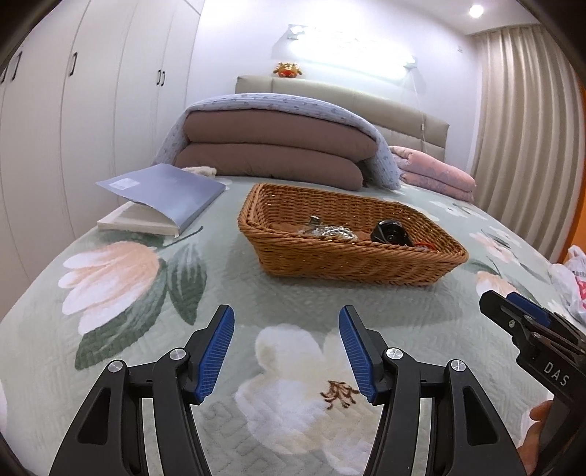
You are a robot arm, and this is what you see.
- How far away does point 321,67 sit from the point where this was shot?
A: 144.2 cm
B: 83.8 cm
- A
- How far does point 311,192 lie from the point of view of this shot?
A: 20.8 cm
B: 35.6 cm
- B
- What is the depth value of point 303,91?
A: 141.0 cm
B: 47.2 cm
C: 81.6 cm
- A
